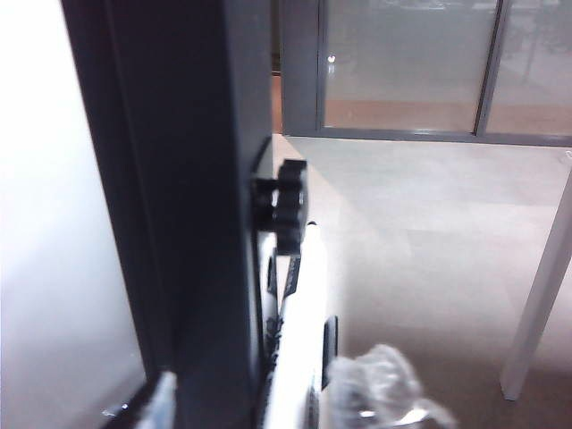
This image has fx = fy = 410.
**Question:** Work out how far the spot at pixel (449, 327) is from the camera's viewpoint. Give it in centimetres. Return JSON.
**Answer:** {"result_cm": 121}

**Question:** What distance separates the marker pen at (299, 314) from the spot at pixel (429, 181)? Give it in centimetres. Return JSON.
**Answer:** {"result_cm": 201}

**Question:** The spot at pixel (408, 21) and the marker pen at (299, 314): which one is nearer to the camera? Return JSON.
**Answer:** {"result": "marker pen at (299, 314)"}

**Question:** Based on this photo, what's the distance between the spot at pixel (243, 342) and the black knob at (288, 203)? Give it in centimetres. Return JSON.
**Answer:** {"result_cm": 4}

